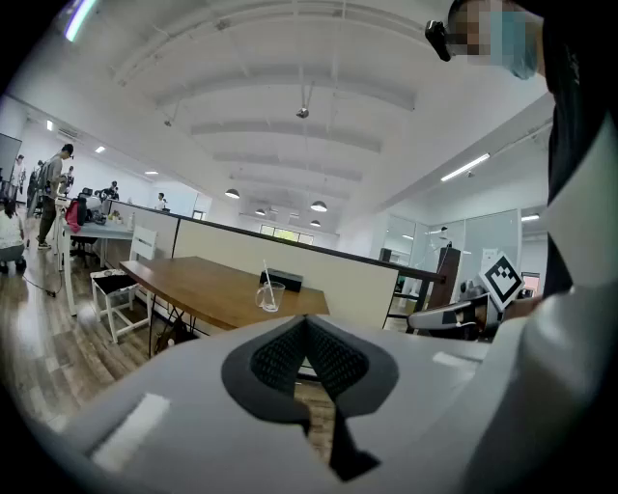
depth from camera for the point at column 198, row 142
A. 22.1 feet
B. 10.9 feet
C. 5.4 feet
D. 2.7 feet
B. 10.9 feet
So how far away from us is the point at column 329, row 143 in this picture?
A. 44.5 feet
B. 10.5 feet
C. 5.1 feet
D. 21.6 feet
B. 10.5 feet
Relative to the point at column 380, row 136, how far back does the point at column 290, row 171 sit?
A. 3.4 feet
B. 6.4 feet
B. 6.4 feet
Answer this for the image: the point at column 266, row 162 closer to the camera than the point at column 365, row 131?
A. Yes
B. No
B. No
